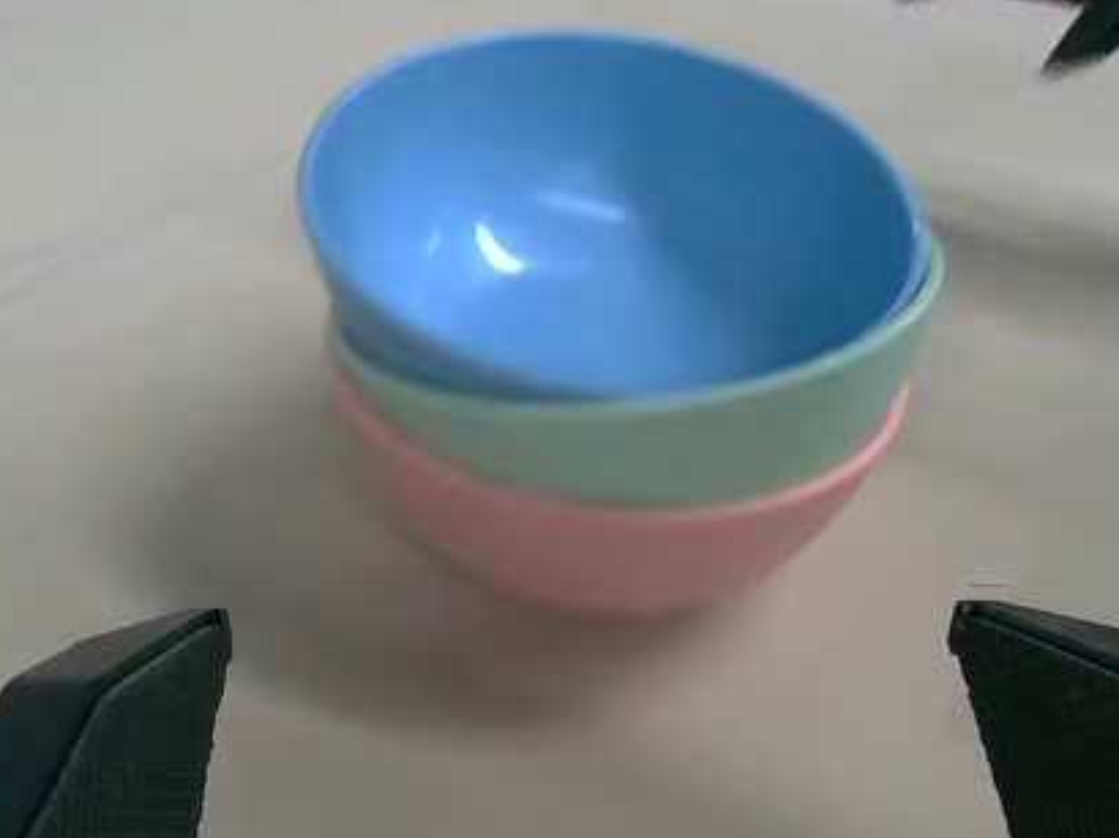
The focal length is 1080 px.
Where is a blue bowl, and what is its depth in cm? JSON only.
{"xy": [558, 217], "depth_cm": 28.7}
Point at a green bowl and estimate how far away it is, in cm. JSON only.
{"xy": [740, 440], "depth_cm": 19.3}
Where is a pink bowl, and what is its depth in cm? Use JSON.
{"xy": [552, 550], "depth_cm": 21.8}
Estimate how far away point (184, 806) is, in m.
0.087
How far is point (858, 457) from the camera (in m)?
0.218
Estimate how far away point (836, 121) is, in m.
0.251
